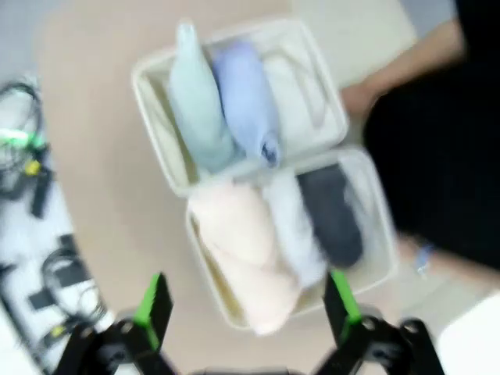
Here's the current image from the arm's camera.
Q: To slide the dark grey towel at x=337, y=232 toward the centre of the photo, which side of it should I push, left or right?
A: right
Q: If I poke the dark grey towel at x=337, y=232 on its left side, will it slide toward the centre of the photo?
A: no
